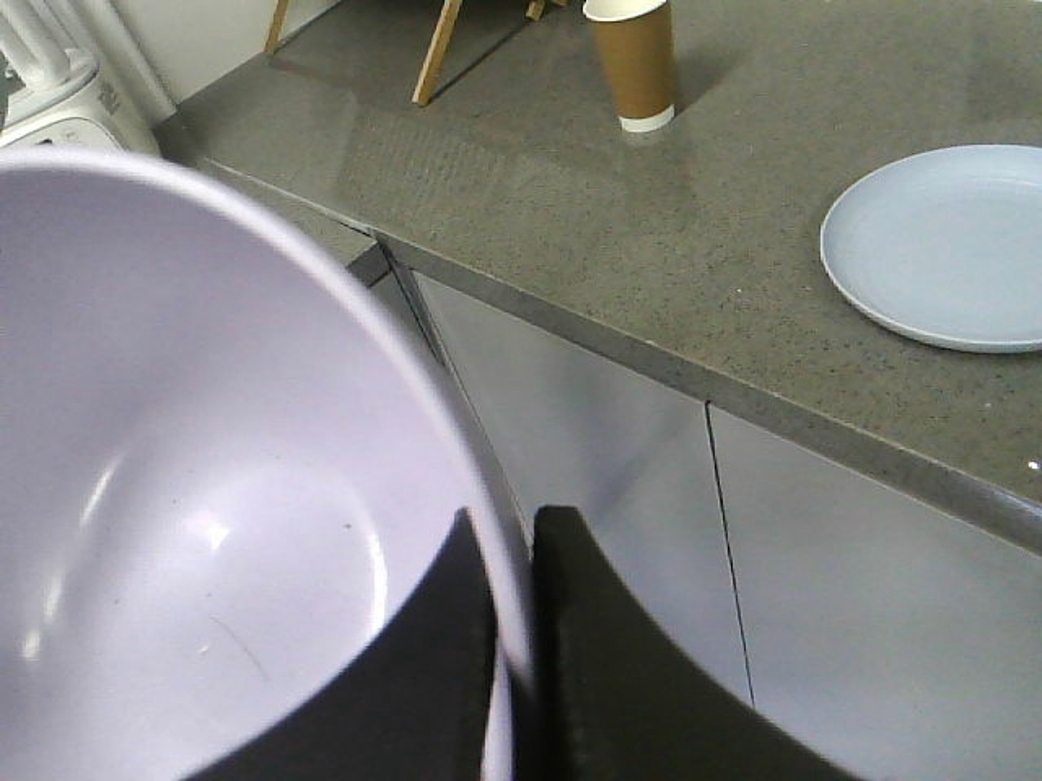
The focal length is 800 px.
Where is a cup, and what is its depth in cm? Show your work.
Position in the image: (630, 28)
Endpoints: (603, 66), (673, 61)
Apparent size = sqrt((673 - 603)^2 + (66 - 61)^2) = 70 px
Physical size ≈ 7.0 cm
Distance from the camera = focal length * physical size / apparent size = 800 * 7.0 / 70 = 80.0 cm
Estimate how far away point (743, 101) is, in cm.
84.7
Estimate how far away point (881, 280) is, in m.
0.608
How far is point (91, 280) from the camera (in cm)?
14.1
